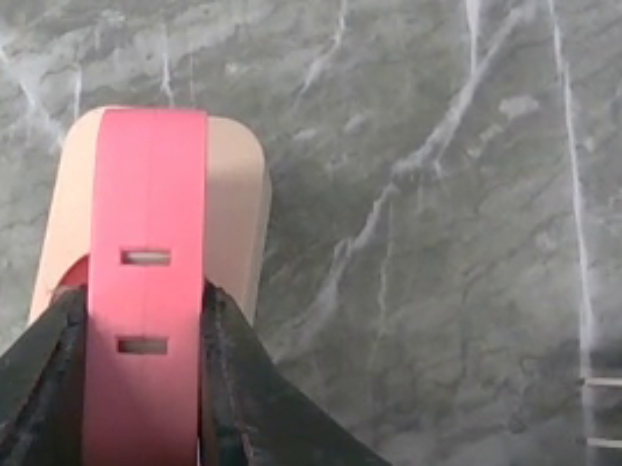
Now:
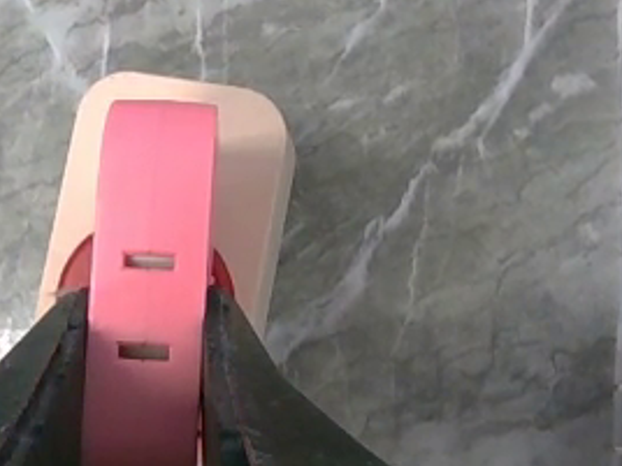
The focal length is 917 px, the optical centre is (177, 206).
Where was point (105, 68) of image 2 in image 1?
[78, 110]
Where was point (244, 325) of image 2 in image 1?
moved
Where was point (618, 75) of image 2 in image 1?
[559, 95]
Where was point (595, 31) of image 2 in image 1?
[535, 57]
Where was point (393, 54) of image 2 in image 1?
[350, 86]
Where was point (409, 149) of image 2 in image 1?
[371, 173]
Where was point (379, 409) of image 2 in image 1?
[358, 423]
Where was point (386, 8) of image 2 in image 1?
[341, 44]
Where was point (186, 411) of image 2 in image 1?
on the gripper
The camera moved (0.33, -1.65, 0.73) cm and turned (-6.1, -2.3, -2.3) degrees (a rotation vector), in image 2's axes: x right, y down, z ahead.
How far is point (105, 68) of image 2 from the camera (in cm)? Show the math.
In image 1: (78, 110)
Lens distortion: small
With the camera's turn undone = (78, 110) rotated by (6.1, 2.3, 2.3) degrees = (120, 7)
Parallax in y = 7 − 68 = -61 px
Pixels from centre = 7 − 206 = -199 px
Depth = (focal length × move down − pixels from centre × move ahead) / parallax = (917 × (-1.65) − (-199) × 0.73) / (-61) = (-1513.05 − (-145.27)) / (-61) = -1367.78 / (-61) = 22.4 cm
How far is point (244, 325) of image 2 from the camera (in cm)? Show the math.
In image 1: it moved, so can't triangulate
Estimated depth ≈ 12.8 cm
